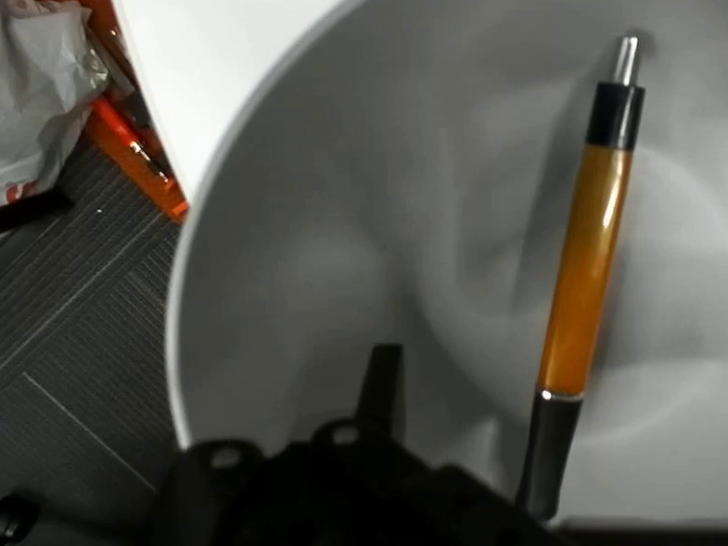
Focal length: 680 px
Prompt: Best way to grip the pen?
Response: Pinch across its barrel, near the middle

Prompt: Report the depth value at the point @ [586, 264]. Answer in metres.
Response: roughly 0.162 m

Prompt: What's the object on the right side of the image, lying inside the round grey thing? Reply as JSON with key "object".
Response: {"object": "pen"}

Prompt: How far off is pixel [329, 394] from whoever took this picture? Answer in metres.
Response: roughly 0.166 m

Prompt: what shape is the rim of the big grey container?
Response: The rim is curved, like part of a circle.

Prompt: Measure how far the bowl @ [299, 236] and the point @ [586, 264] are from each other. Answer in metres.
Response: roughly 0.070 m

Prompt: Distance of the bowl @ [299, 236] from the lens? Answer in metres.
Response: roughly 0.148 m

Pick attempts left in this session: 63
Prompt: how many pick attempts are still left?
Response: There are 63 pick attempts left.

